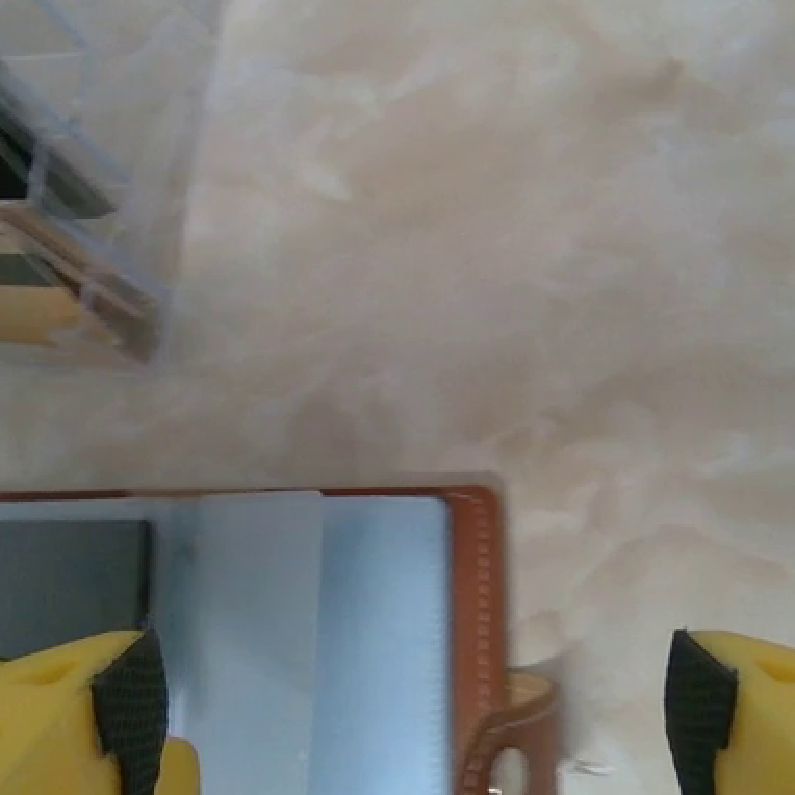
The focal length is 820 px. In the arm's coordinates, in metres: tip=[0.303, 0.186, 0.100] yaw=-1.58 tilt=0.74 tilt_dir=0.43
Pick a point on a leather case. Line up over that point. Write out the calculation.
Leather case: at (506, 712)
Going straight down, the gripper lands at: (568, 605)
Error right in the picture ≈ -0.012 m
Error up in the picture ≈ -0.020 m
Picture right, in the arm's axes = (cos(yaw), sin(yaw)) = (cos(-1.58), sin(-1.58)) = (-0.009, -1.000)
Picture up, in the arm's axes = (-sin(yaw), cos(yaw)) = (1.000, -0.009)
Move = error right × picture right + error up × picture up = -0.012 × (-0.009, -1.000) + (-0.020) × (1.000, -0.009) = (-0.020, 0.012) m
Goal = tip + move = (0.303, 0.186) + (-0.020, 0.012) = (0.283, 0.198) m
Length of the move = √((-0.020)² + 0.012²) = 0.023 m
Lined up to begin with (within 0.02 m)? 0.023 ≥ 0.02, so no
